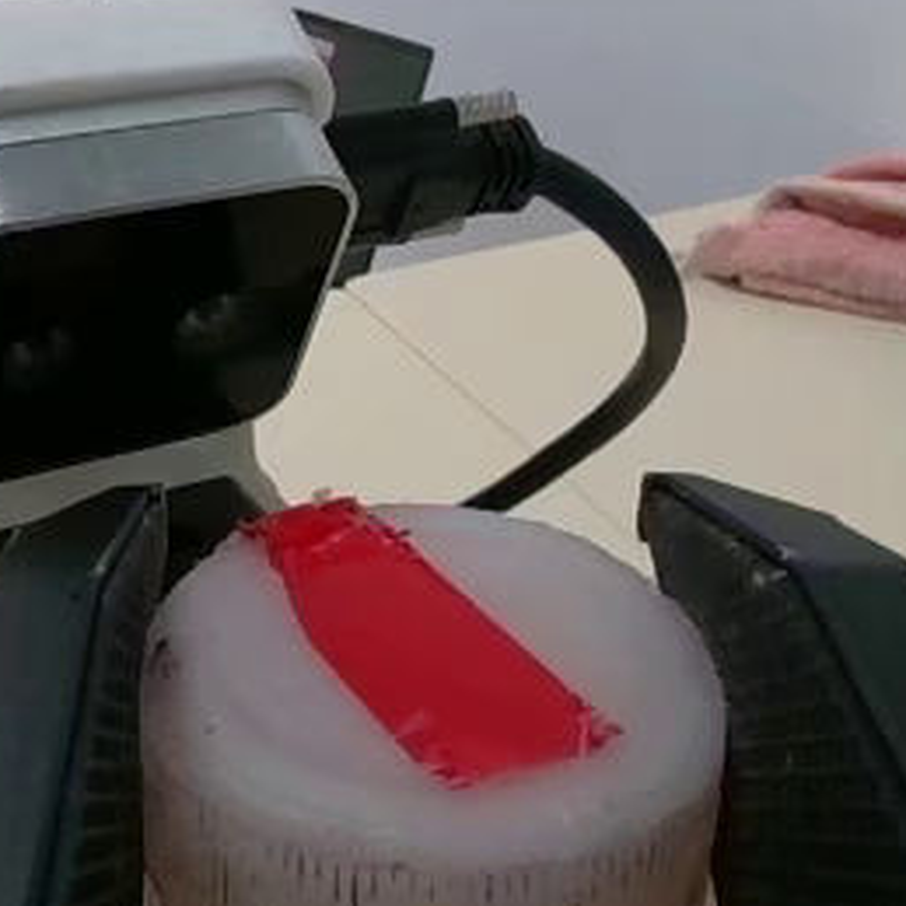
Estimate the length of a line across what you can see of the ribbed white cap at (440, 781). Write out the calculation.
Real span ≈ 3.3 cm
Edges: (148, 781), (715, 781)
Apparent span = 715 − 148 = 567 px
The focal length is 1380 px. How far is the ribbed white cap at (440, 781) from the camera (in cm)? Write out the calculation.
Depth = focal length × real span / apparent span = 1380 × 3.3 / 567 = 8.0 cm
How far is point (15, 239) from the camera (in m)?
0.124
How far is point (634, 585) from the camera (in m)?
0.091
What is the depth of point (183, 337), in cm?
14.5
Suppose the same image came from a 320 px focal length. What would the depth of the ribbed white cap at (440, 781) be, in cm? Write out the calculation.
Depth = focal length × real span / apparent span = 320 × 3.3 / 567 = 1.9 cm
